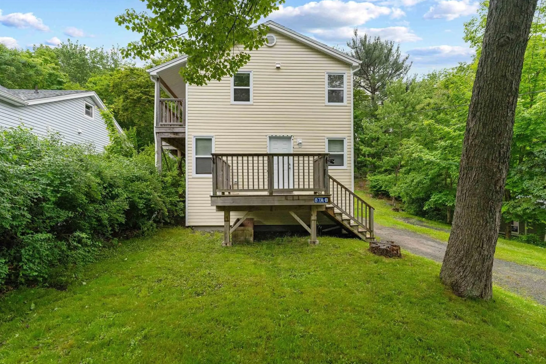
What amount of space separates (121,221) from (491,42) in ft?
25.0

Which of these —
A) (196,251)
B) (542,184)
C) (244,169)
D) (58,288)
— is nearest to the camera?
(58,288)

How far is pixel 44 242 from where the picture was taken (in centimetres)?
368

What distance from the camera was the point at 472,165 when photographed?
11.8ft

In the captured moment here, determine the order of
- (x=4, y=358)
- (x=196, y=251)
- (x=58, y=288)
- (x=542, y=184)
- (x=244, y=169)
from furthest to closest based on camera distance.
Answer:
(x=542, y=184) > (x=244, y=169) > (x=196, y=251) > (x=58, y=288) > (x=4, y=358)

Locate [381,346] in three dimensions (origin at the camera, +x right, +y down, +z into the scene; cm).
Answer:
(120, 181, 258)

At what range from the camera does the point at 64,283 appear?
12.9 feet

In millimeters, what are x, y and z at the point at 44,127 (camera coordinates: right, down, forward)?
(-9469, -2231, 9941)

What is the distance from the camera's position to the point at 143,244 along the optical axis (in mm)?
6305

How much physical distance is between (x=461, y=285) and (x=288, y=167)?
161 inches

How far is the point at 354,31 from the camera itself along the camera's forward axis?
21.9 metres

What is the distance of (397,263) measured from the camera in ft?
16.9

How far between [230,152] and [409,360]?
702cm

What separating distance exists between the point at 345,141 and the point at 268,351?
7.19 metres

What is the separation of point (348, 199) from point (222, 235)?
4.36m

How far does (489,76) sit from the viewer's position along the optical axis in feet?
11.3

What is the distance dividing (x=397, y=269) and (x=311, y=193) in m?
2.94

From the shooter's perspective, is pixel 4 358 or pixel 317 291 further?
pixel 317 291

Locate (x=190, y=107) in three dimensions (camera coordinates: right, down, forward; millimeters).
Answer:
(-2800, -2524, 8234)

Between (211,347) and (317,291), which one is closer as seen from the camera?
(211,347)

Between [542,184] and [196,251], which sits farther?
[542,184]

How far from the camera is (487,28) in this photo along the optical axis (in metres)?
3.57

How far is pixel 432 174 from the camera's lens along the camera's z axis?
42.6 feet
